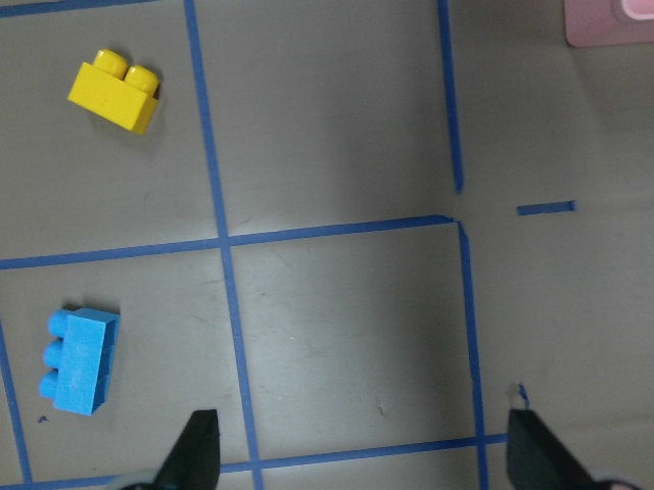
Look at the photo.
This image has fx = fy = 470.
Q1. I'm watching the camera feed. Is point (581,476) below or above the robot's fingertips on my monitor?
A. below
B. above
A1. A

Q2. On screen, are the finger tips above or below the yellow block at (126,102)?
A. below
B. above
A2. A

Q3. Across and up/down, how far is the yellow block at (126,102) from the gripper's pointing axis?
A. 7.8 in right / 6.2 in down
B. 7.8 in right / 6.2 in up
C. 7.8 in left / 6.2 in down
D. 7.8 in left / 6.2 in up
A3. D

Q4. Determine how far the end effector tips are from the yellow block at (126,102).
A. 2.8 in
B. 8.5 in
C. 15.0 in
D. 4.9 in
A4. C

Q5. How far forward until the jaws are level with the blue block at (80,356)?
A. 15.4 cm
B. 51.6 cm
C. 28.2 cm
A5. C

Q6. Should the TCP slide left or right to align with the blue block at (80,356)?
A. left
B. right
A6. A

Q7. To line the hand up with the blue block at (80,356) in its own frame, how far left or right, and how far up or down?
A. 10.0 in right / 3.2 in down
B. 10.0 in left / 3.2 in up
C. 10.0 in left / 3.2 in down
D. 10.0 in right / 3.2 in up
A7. C

